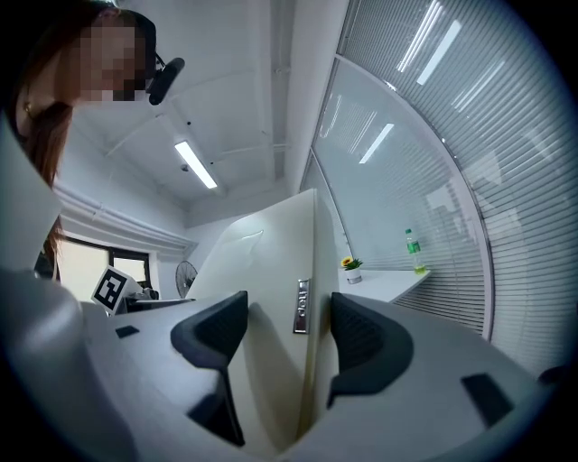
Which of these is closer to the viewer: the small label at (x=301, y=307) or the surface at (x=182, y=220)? The small label at (x=301, y=307)
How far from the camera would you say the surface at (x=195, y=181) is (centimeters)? Roughly 267.1 cm
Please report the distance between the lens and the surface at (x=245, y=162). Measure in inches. Roughly 112.7 in
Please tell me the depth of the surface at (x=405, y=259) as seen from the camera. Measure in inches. Roughly 26.3 in
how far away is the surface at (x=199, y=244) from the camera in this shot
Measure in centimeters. Roughly 294.3 cm
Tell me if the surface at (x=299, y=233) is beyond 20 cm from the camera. No
